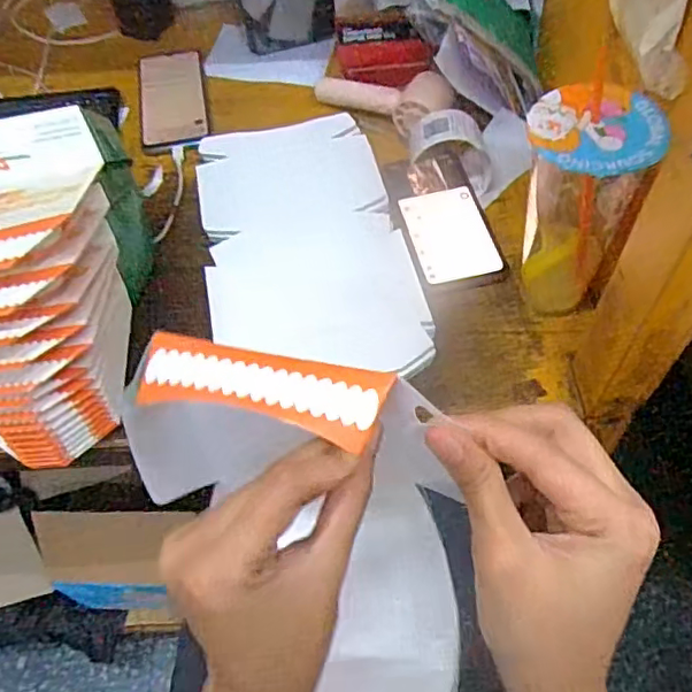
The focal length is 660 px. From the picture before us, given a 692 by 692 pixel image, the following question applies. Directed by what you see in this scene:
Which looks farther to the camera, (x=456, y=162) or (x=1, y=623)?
(x=1, y=623)

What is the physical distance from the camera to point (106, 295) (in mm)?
511

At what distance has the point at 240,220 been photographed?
63.2cm

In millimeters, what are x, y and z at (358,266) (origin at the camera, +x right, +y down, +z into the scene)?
(11, -72, 594)

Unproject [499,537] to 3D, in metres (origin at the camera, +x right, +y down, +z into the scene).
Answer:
(0.057, 0.071, 0.245)

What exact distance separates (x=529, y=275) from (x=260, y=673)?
15.32 inches

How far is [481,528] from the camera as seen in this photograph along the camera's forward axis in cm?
25.0

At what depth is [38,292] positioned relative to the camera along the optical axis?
419mm

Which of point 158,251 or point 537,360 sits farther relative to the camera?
point 158,251

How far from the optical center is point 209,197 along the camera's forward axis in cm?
65.2

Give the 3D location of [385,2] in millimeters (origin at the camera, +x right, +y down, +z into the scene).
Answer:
(44, -384, 739)

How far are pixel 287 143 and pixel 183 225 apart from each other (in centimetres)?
14.6

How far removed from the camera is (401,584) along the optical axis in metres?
0.38

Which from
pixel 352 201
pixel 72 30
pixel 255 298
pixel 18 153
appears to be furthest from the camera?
pixel 72 30

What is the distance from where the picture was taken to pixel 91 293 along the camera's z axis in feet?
1.54

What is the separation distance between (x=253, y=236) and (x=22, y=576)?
775 mm

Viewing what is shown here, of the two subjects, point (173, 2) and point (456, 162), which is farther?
point (173, 2)

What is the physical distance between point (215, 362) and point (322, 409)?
51mm

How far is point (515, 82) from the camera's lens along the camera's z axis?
66.4 cm

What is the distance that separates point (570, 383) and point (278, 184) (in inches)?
13.28

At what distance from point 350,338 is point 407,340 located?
0.05 m

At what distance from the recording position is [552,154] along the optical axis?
427mm

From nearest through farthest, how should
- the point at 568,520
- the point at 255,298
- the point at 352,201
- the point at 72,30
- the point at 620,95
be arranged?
the point at 568,520 < the point at 620,95 < the point at 255,298 < the point at 352,201 < the point at 72,30
